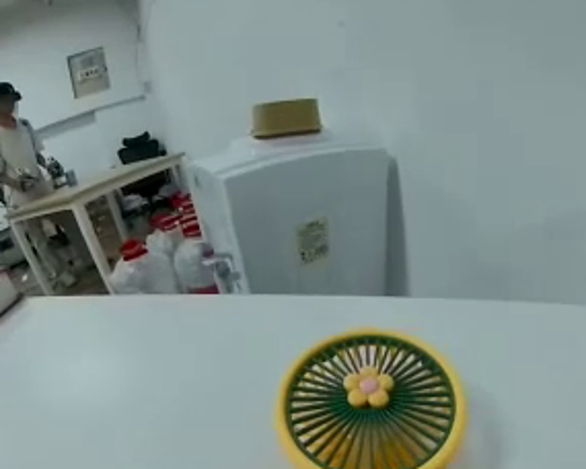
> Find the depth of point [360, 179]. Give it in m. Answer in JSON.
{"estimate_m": 0.53}
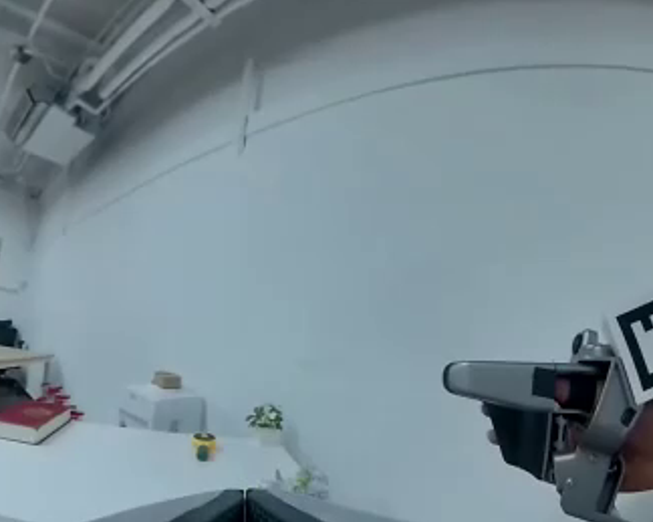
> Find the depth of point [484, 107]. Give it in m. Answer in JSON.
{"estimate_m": 1.08}
